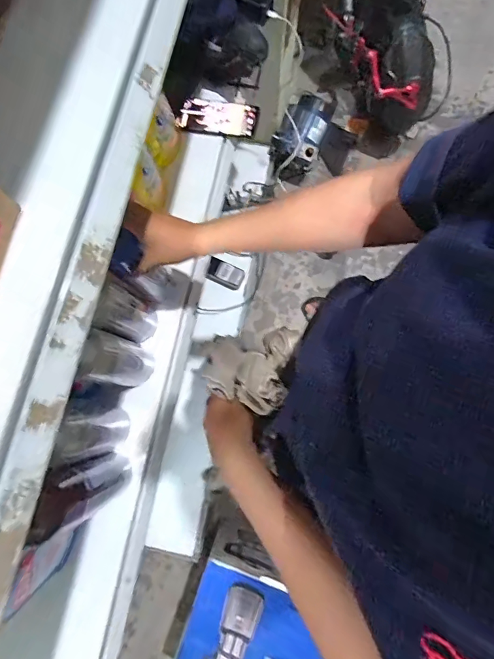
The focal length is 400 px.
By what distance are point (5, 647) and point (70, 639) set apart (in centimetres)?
8.4

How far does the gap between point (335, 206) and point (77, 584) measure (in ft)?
2.303

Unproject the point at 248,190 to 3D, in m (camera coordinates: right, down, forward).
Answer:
(0.004, -0.434, 1.182)

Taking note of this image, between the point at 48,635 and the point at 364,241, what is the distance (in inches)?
27.35

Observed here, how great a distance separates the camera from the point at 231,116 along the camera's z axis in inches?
27.96

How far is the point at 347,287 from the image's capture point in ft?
1.384

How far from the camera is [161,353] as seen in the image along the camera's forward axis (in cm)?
69.4

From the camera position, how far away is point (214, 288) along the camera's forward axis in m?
1.174

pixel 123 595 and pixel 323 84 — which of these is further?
pixel 323 84

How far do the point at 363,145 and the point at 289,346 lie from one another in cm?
119.1

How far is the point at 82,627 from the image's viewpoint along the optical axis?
0.670 meters

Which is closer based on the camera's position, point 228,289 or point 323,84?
point 228,289

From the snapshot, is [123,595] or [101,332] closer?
[101,332]

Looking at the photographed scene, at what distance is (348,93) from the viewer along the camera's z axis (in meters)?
1.352

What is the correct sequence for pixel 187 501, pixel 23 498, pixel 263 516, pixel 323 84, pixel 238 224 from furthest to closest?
pixel 323 84
pixel 187 501
pixel 238 224
pixel 263 516
pixel 23 498

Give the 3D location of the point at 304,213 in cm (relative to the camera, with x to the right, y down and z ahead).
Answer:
(5.7, -11.9, 39.1)

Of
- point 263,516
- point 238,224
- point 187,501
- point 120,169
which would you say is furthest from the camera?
point 187,501

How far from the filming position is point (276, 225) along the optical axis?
0.411 meters

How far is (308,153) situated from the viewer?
118.9 centimetres

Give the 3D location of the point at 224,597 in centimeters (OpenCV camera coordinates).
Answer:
(-4.7, 52.7, 91.0)

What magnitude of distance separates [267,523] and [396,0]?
1320mm

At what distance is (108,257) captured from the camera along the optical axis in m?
0.303

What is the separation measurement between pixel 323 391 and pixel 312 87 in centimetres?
136.1
